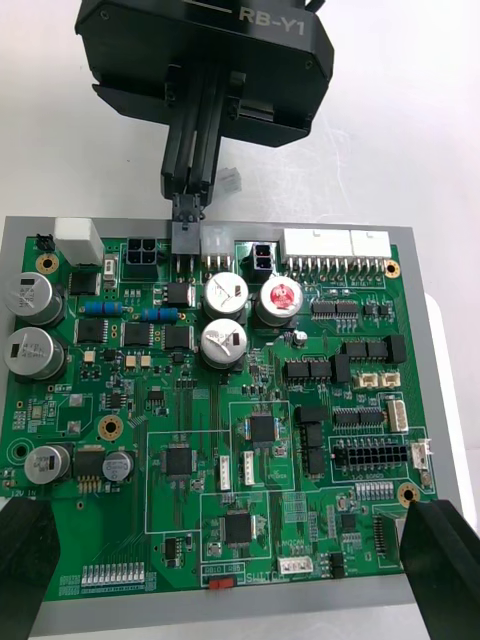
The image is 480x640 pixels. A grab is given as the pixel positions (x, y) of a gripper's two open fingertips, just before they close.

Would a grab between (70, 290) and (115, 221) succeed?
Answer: Yes

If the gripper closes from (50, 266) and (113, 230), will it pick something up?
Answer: Yes

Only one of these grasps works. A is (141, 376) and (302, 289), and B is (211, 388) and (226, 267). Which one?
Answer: B

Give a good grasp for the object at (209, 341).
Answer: [[197, 274], [249, 379]]

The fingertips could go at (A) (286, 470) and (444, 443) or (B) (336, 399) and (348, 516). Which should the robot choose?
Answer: A

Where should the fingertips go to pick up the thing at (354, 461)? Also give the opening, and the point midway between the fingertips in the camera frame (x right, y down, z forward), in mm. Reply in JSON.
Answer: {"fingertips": [[301, 468], [430, 440]], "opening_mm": 56, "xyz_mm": [53, 53, 156]}

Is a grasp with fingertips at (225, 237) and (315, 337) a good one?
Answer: Yes

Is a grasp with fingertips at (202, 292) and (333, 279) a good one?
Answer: No

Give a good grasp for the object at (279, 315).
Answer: [[233, 237], [297, 344]]

